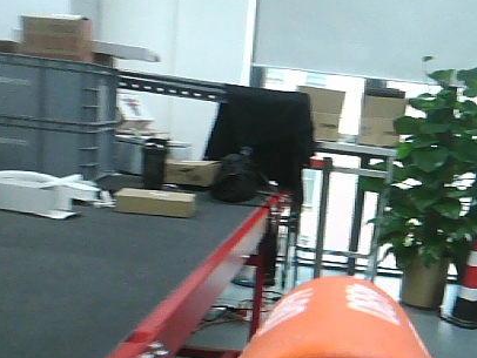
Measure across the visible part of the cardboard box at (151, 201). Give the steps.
True size ≈ 24.3 cm
Edge pixels: (116, 199), (194, 205)
Size in the image = sqrt((194 - 116)^2 + (205 - 199)^2) = 78 px
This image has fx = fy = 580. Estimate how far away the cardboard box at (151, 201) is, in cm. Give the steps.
Distance from the camera = focal length * true size / size in the image = 580 * 24.3 / 78 = 180.7 cm
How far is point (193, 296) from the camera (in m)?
1.026
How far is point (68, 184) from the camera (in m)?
1.810
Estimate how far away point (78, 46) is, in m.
2.258
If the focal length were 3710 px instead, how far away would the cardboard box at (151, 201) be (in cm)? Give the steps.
Distance from the camera = focal length * true size / size in the image = 3710 * 24.3 / 78 = 1155.8 cm
